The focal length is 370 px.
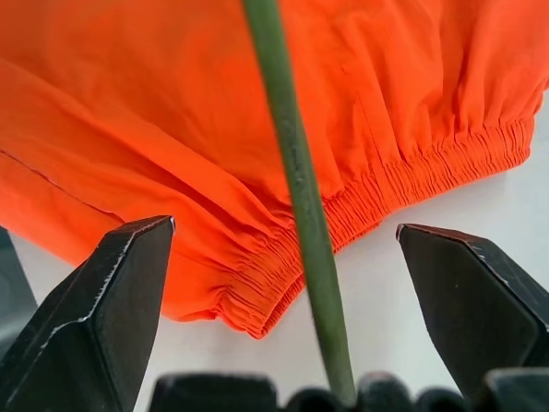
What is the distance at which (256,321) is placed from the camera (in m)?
0.186

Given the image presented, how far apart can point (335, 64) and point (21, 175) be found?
0.585ft

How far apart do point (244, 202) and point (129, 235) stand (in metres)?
0.123

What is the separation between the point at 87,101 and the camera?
19.6 centimetres

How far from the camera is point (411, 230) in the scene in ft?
0.332

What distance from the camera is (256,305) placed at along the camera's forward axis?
0.187 meters

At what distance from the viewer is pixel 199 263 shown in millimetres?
187

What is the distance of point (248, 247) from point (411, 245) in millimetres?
108

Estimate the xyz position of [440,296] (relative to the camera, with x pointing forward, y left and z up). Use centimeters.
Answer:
(8.4, -3.8, -2.0)

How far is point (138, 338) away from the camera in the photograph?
0.240 ft

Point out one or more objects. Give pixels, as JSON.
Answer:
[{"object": "wire", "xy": [295, 171]}, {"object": "gathered waistband", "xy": [406, 184]}]

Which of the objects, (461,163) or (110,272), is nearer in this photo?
(110,272)

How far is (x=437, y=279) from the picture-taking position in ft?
0.280

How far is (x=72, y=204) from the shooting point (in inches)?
6.97

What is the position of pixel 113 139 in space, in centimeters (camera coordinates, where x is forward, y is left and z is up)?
(19.2, 8.5, 3.5)

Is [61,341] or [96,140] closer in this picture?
[61,341]

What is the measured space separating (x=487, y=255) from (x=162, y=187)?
15.5 cm

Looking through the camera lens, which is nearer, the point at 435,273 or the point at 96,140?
the point at 435,273
